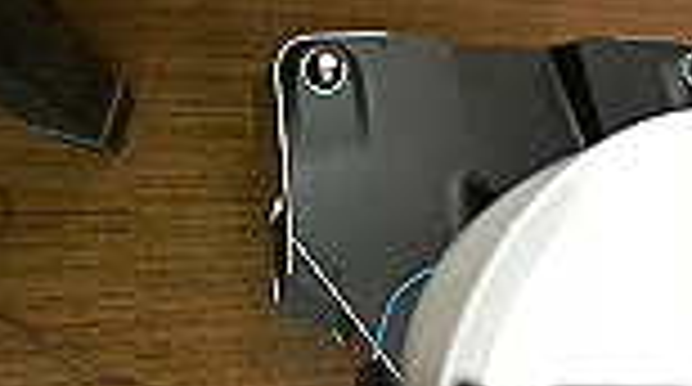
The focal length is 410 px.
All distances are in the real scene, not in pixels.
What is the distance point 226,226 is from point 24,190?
1.090ft

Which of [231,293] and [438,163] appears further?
[231,293]

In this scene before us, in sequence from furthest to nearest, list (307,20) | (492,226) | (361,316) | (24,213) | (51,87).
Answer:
1. (307,20)
2. (24,213)
3. (51,87)
4. (361,316)
5. (492,226)

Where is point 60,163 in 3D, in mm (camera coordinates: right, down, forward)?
(-486, -50, 679)

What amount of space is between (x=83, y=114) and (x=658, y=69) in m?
0.83

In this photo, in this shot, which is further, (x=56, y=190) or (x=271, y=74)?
(x=56, y=190)

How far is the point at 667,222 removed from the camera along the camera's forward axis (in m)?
0.14

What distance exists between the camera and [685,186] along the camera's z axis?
0.14 m

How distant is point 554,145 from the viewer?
0.56 metres

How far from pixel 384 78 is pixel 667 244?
0.38 meters

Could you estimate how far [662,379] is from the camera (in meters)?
0.14

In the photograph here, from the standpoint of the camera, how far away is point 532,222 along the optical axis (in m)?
0.13

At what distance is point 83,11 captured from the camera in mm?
731

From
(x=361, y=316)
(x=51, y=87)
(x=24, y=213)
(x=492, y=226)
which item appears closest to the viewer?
(x=492, y=226)

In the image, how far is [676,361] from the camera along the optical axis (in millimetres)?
140

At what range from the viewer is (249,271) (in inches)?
27.93

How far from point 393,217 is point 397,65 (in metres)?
0.19

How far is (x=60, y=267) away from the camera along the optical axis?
66.0cm

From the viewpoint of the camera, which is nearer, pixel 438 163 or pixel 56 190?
pixel 438 163

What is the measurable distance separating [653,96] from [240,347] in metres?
0.73

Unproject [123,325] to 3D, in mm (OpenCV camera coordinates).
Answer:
(-360, 215, 642)

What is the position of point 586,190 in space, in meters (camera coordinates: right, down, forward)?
(0.077, -0.001, 0.134)

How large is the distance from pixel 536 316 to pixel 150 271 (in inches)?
25.91
